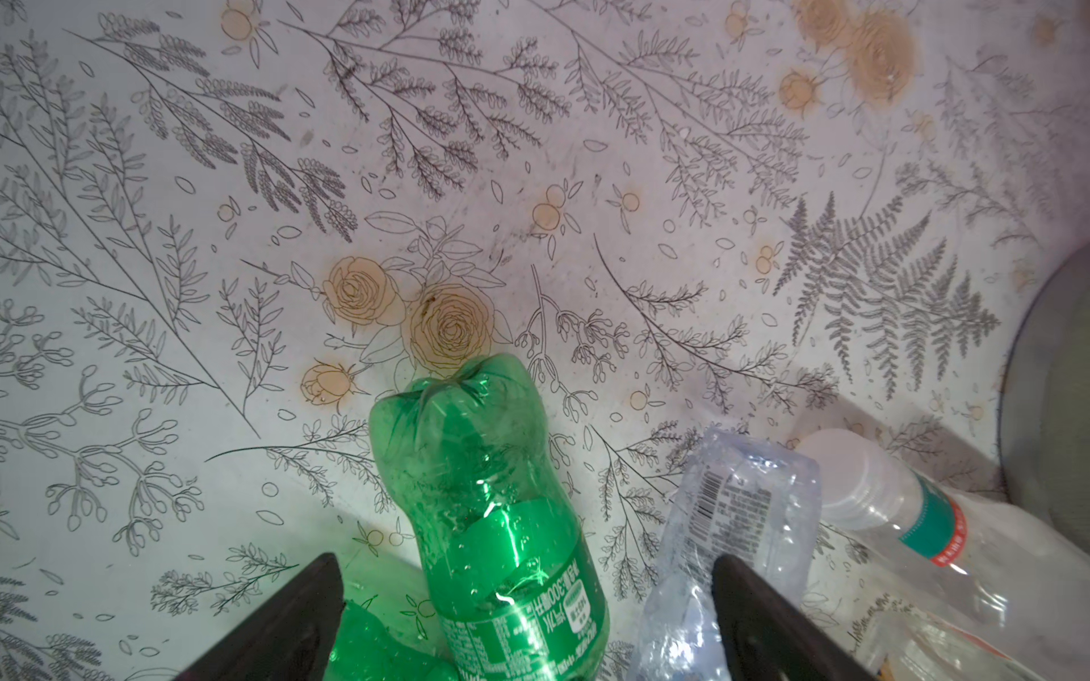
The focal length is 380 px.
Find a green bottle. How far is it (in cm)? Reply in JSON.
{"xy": [460, 433], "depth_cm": 12.8}
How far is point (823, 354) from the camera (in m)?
0.205
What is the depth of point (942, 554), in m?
0.167
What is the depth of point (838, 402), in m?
0.209
